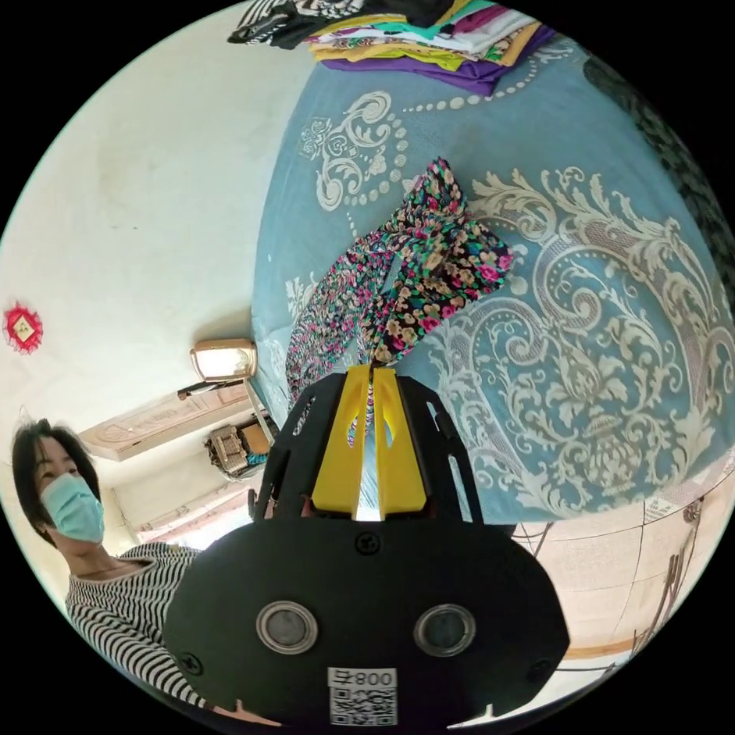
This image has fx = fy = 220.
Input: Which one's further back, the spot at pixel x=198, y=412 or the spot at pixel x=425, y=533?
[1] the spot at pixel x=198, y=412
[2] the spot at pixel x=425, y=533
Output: 1
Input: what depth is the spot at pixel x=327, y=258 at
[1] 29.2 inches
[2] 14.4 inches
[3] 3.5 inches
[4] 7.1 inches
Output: 2
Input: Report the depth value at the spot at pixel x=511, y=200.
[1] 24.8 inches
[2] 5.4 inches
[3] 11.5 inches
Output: 2
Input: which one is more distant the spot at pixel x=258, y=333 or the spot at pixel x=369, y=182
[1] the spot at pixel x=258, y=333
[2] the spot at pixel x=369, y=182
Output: 1
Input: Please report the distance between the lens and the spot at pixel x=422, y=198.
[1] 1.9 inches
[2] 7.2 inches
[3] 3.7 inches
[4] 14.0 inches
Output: 2
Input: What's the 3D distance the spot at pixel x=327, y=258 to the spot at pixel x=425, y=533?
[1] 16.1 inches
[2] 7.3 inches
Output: 1
